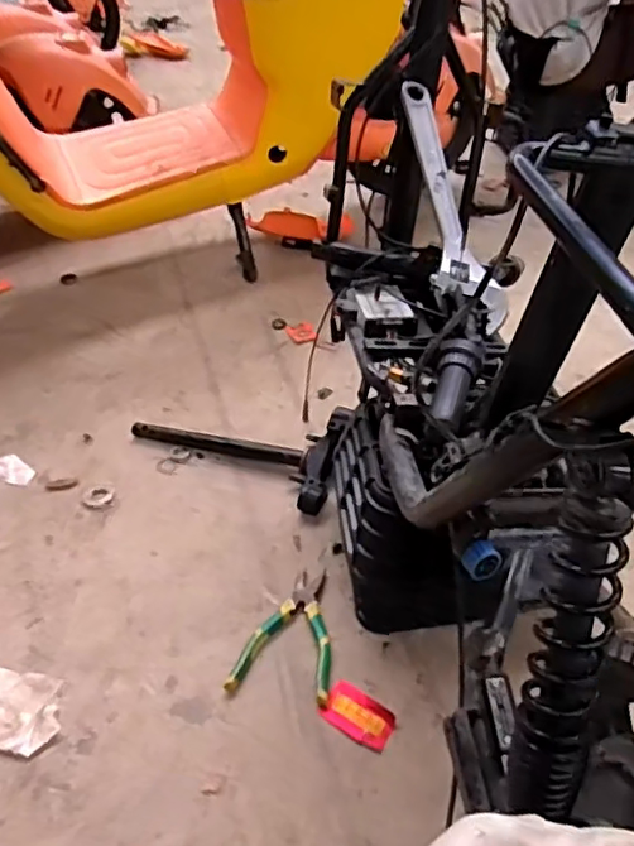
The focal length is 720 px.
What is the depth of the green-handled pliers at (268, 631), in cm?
93.6
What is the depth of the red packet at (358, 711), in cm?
85.4
